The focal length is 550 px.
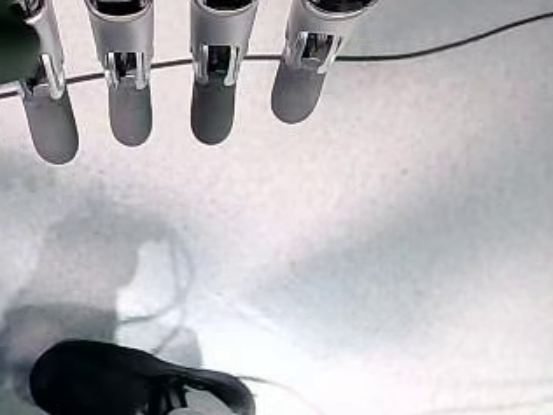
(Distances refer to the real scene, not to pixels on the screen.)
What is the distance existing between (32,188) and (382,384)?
14.48 inches

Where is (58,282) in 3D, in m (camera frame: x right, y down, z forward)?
(-0.194, 0.067, 0.468)

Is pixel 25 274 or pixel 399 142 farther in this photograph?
pixel 399 142

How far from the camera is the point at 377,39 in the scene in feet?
1.883

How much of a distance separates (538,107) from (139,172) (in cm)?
38.9

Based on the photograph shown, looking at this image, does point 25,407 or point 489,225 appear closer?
point 25,407

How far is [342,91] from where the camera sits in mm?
560

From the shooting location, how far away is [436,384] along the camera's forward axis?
53.7 cm

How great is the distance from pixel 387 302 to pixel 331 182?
0.400ft

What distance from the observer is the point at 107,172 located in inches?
19.59

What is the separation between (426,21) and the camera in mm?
591

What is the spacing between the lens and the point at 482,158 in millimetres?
585

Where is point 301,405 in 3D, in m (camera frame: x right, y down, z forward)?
(0.023, 0.180, 0.503)

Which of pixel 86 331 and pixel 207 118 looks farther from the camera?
pixel 86 331

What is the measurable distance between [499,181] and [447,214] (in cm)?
6.1

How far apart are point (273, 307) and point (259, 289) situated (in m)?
0.020

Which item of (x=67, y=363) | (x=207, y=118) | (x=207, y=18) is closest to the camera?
(x=207, y=18)

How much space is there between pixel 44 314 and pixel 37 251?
0.058 metres

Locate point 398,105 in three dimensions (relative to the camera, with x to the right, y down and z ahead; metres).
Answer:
(0.110, -0.093, 0.572)

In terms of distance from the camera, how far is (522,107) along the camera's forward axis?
60.5 centimetres

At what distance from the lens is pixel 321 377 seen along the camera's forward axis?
1.678ft

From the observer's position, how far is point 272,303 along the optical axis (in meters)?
0.513

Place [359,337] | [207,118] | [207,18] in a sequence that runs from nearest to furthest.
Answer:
1. [207,18]
2. [207,118]
3. [359,337]
